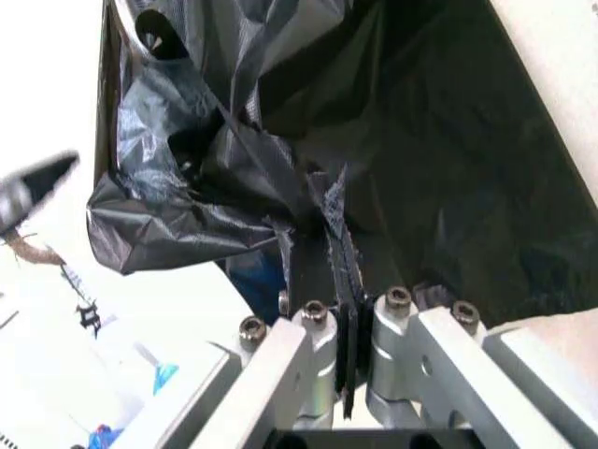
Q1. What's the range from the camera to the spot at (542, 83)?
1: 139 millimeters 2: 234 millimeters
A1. 2

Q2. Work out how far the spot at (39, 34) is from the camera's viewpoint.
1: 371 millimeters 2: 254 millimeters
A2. 1

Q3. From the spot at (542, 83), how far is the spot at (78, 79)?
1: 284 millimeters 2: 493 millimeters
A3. 2

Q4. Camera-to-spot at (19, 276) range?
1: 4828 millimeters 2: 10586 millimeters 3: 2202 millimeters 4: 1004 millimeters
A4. 4

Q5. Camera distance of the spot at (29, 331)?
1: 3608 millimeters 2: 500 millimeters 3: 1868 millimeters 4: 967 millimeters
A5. 4

